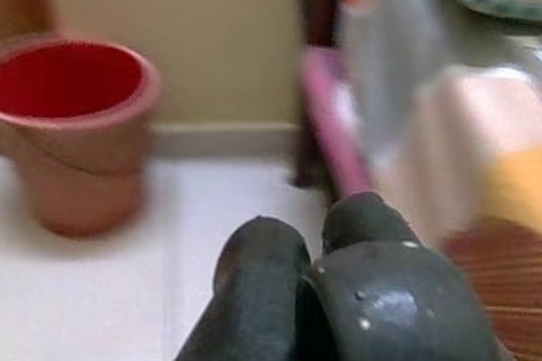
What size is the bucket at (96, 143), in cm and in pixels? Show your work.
True size ≈ 35.5 cm
Edges: (30, 37), (138, 211)
Apparent size = √((138 − 30)² + (211 − 37)²) = 205 px
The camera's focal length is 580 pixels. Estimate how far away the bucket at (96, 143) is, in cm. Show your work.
Depth = focal length × true size ÷ apparent size = 580 × 35.5 ÷ 205 = 100.4 cm
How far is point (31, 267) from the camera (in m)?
1.005
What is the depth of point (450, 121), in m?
0.531
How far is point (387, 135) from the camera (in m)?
0.667
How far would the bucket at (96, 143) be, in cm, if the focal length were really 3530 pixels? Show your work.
Depth = focal length × true size ÷ apparent size = 3530 × 35.5 ÷ 205 = 611.3 cm
